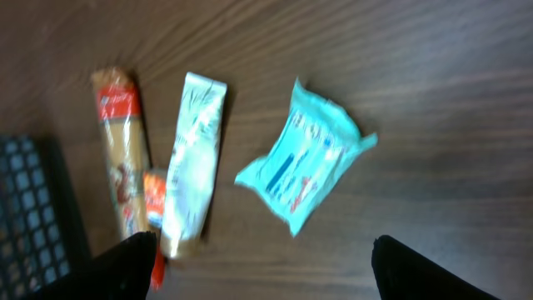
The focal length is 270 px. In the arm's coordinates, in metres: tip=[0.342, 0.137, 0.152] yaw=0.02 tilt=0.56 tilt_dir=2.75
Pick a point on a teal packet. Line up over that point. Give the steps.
Teal packet: at (293, 176)
Spot straight below the gripper: (357, 157)
Offset right in the picture ~ -0.049 m
Offset up in the picture ~ -0.019 m
Picture right, in the arm's axes = (cos(yaw), sin(yaw)) = (cos(0.02), sin(0.02)) = (1.000, 0.020)
Picture up, in the arm's axes = (-sin(yaw), cos(yaw)) = (-0.020, 1.000)
Move = offset right * picture right + offset up * picture up = -0.049 * (1.000, 0.020) + (-0.019) * (-0.020, 1.000) = (-0.049, -0.020) m
Target = tip + move = (0.342, 0.137) + (-0.049, -0.020) = (0.293, 0.117) m
Length of the move = sqrt((-0.049)**2 + (-0.020)**2) = 0.053 m
Lined up before the move (within 0.02 m)? 0.053 >= 0.02, so no
